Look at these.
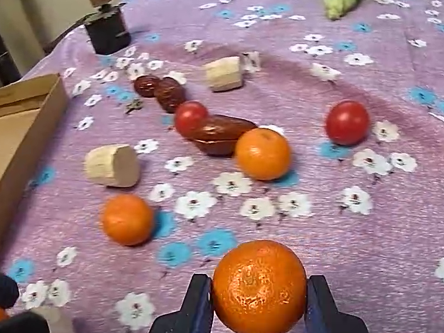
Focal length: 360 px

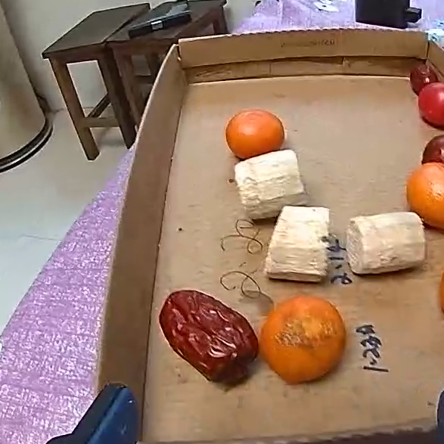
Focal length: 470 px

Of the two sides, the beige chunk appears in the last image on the right.
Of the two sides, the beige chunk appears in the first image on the left.
